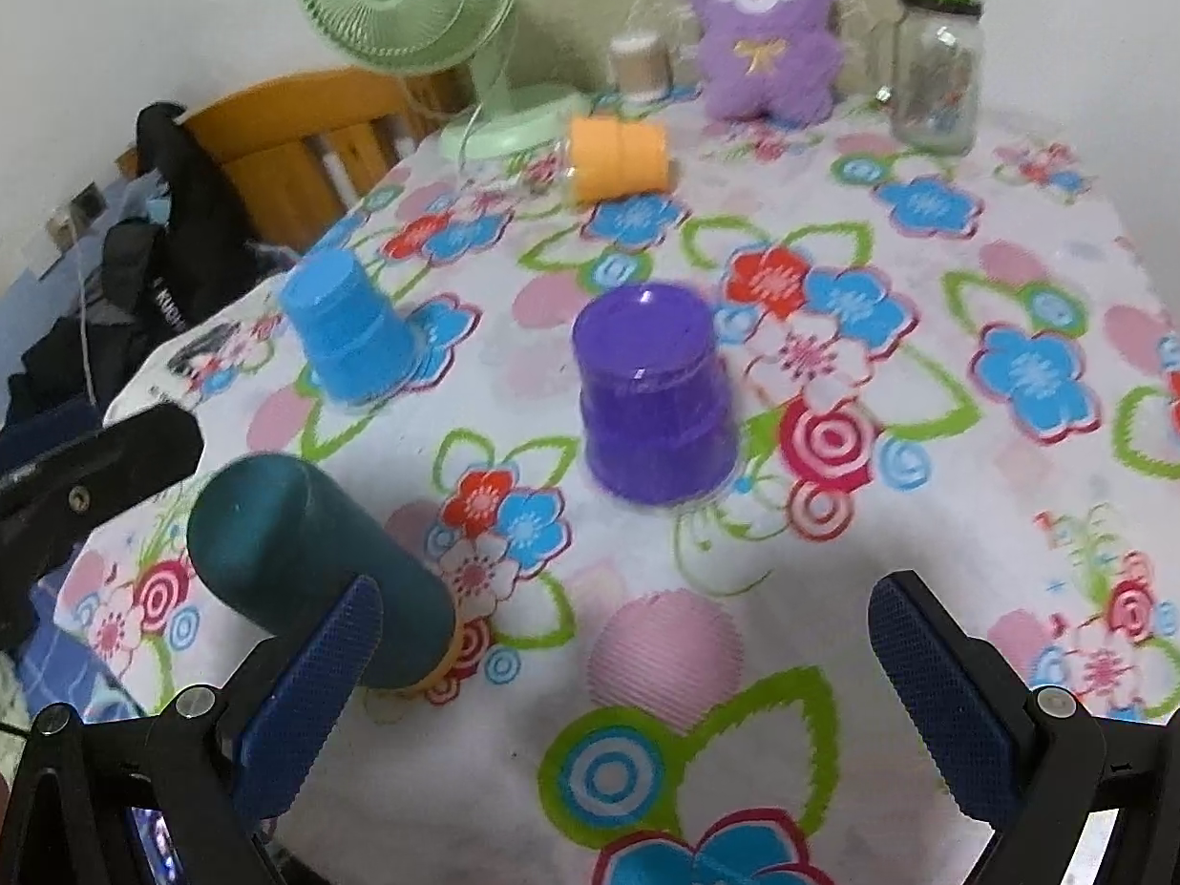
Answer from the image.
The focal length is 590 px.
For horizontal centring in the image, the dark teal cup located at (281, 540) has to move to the right.
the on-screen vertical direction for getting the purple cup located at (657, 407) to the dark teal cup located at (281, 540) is down
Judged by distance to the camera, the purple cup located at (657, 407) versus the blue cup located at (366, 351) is closer.
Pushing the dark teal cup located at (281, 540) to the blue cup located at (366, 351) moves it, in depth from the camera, farther
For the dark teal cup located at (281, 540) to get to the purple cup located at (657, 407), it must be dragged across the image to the right.
